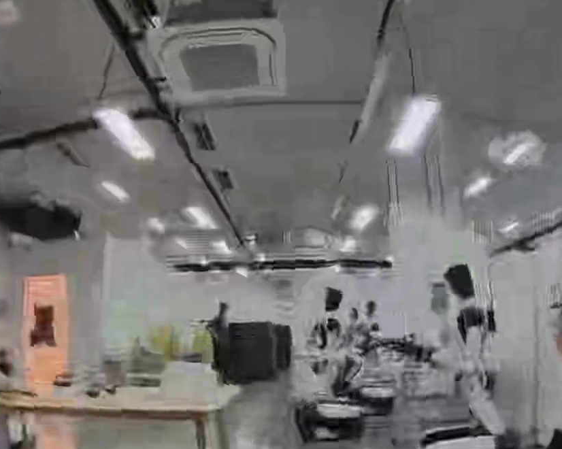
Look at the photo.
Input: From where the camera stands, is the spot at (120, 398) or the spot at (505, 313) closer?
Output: The spot at (120, 398)
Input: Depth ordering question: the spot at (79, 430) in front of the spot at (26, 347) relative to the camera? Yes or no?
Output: Yes
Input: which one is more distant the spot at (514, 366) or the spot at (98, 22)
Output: The spot at (98, 22)
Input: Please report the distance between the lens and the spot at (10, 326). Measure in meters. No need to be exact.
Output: Around 6.2 meters
